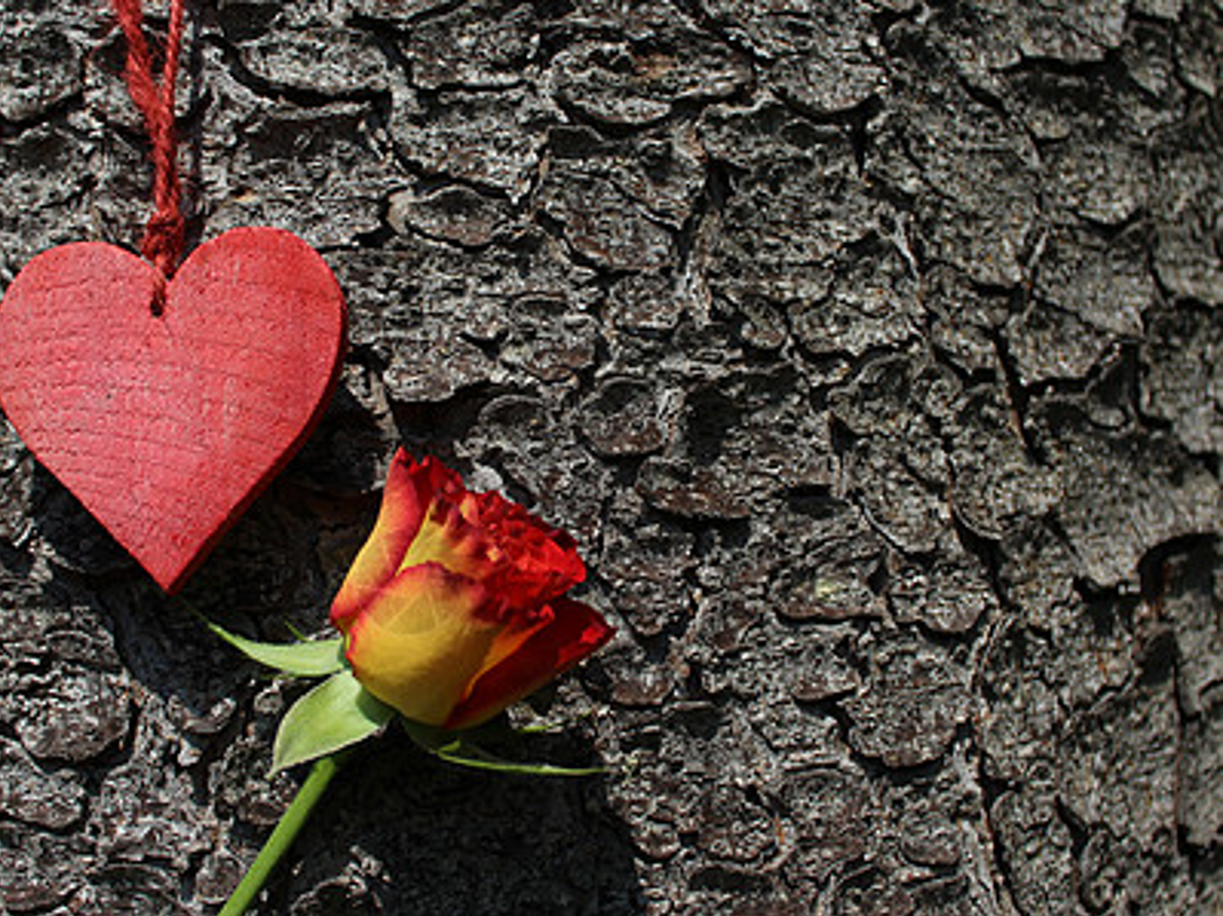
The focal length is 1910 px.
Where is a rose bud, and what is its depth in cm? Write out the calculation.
Pixel: (461, 601)
Edge pixels: (381, 503), (541, 684)
Apparent span = √((541 − 381)² + (684 − 503)²) = 242 px
Physical span ≈ 4.8 cm
Distance = focal length × physical span / apparent span = 1910 × 4.8 / 242 = 37.9 cm
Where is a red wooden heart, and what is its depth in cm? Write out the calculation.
Pixel: (170, 381)
Edge pixels: (26, 442), (344, 307)
Apparent span = √((344 − 26)² + (442 − 307)²) = 345 px
Physical span ≈ 7.4 cm
Distance = focal length × physical span / apparent span = 1910 × 7.4 / 345 = 41.0 cm
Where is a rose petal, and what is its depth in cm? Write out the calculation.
Pixel: (430, 641)
Edge pixels: (354, 669), (550, 620)
Apparent span = √((550 − 354)² + (669 − 620)²) = 202 px
Physical span ≈ 4.0 cm
Distance = focal length × physical span / apparent span = 1910 × 4.0 / 202 = 37.8 cm
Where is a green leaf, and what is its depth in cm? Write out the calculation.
Pixel: (482, 758)
Edge pixels: (406, 730), (602, 770)
Apparent span = √((602 − 406)² + (770 − 730)²) = 200 px
Physical span ≈ 4.1 cm
Distance = focal length × physical span / apparent span = 1910 × 4.1 / 200 = 39.2 cm
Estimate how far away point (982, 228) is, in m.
0.45
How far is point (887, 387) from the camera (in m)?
0.44
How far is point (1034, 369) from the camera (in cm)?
45.8
